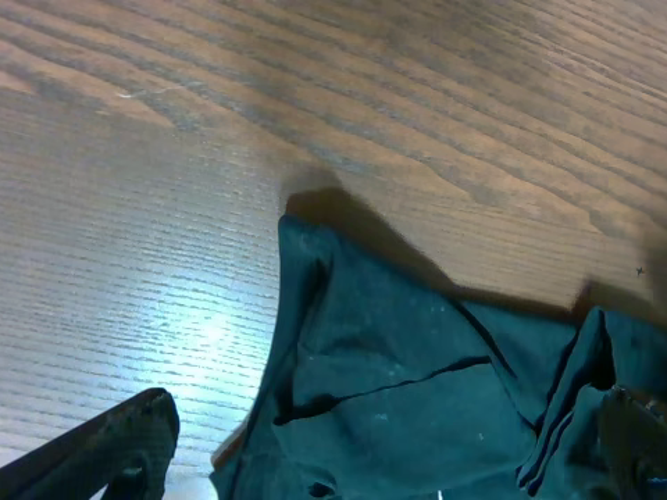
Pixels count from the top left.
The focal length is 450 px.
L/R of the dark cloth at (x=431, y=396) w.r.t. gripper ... right
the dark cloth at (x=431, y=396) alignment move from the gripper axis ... 24 mm to the right, 111 mm down
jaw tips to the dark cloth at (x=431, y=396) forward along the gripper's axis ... 119 mm
